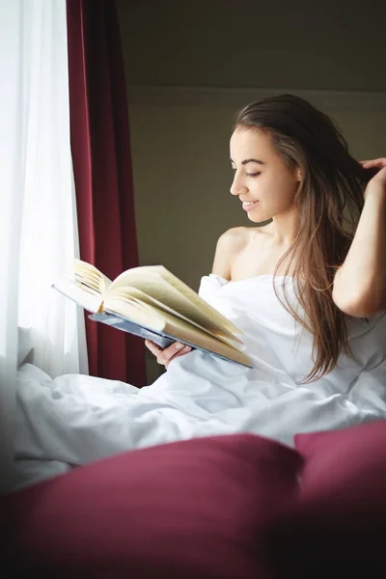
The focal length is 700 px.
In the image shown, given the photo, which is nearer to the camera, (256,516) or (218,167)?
(256,516)

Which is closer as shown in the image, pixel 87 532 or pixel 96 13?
pixel 87 532

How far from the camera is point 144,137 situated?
3.71 metres

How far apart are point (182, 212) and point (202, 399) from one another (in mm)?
2601

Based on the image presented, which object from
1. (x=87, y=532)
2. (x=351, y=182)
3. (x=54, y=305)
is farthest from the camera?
(x=54, y=305)

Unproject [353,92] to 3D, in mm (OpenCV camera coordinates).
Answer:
(872, -1071, 3775)

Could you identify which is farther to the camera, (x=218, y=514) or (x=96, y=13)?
(x=96, y=13)

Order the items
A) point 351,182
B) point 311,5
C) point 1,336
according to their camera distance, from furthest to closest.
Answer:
point 311,5
point 351,182
point 1,336

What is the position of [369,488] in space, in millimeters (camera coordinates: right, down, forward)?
(147, 167, 583)

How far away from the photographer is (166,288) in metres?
1.10

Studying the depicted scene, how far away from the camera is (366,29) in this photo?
3590 millimetres

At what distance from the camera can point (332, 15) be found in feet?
11.6

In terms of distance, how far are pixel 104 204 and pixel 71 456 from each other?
4.94ft

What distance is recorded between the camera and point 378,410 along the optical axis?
1.24m

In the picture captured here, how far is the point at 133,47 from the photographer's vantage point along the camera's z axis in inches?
140

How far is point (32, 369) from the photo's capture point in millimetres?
1389

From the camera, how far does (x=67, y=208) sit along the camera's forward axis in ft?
6.04

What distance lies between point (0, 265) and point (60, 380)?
0.38m

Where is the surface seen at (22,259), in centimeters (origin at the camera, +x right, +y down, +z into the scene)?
(-41, -7, 167)

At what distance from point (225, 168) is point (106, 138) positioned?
1452 mm

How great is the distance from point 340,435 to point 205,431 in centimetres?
34

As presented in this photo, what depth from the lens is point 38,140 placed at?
65.9 inches

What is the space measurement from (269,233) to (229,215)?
204 cm
